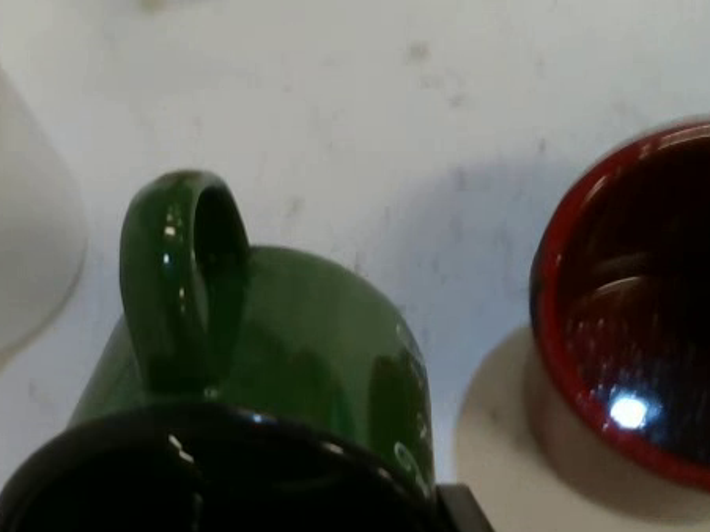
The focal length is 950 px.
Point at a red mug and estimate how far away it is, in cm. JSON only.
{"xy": [644, 271], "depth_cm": 30.3}
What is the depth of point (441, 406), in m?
0.318
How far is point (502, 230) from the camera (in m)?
0.333
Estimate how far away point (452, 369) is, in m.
0.322
